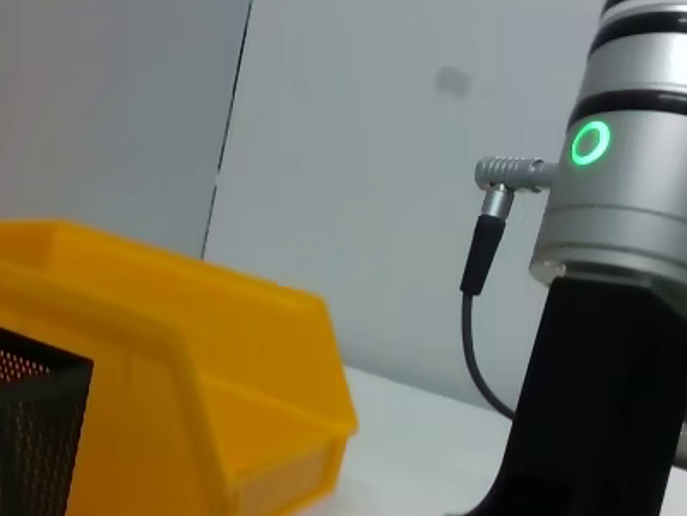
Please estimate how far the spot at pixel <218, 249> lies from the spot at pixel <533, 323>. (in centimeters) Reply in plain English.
Close to 29.9 cm.
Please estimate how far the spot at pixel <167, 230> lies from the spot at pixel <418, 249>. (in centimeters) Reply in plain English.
Close to 22.4 cm.
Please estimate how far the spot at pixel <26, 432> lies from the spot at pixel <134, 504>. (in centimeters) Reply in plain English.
Close to 10.2 cm.
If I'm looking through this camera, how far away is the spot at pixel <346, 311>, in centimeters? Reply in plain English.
Estimated at 95.9 cm.
